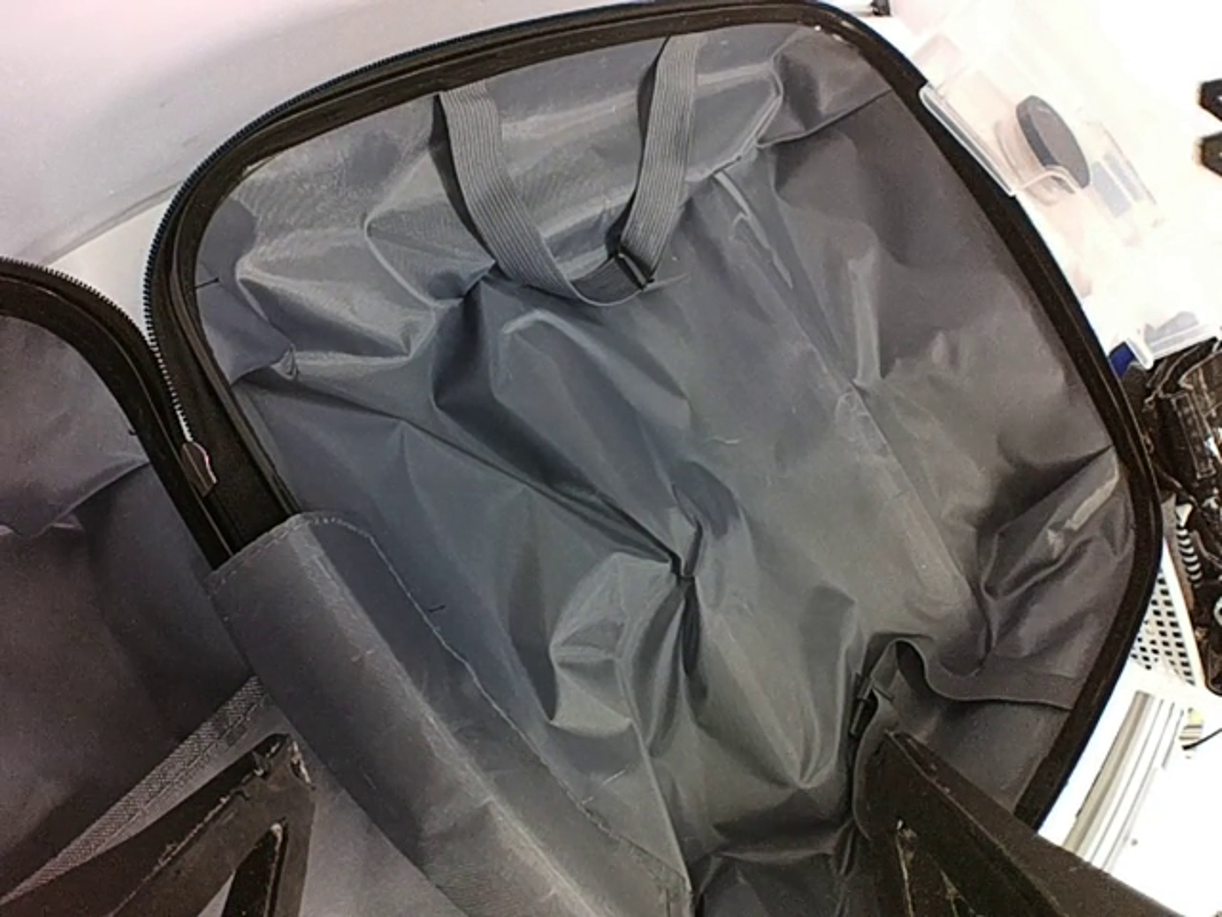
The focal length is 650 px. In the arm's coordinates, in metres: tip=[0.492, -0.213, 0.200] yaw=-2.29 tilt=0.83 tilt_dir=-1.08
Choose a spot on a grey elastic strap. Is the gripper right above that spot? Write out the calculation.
Grey elastic strap: at (493, 201)
Where the gripper would land: (486, 722)
Gap right in the image ≈ -0.003 m
Gap up in the image ≈ 0.196 m
Image right, in the arm's axes = (cos(yaw), sin(yaw)) = (cos(-2.29), sin(-2.29)) = (-0.659, -0.752)
Image up, in the arm's axes = (-sin(yaw), cos(yaw)) = (0.752, -0.659)
Move = gap right × image right + gap up × image up = -0.003 × (-0.659, -0.752) + 0.196 × (0.752, -0.659) = (0.149, -0.127) m
Target = tip + move = (0.492, -0.213) + (0.149, -0.127) = (0.641, -0.340) m
Length of the move = √(0.149² + (-0.127)²) = 0.196 m
Lined up (within 0.02 m)? 0.196 ≥ 0.02, so no
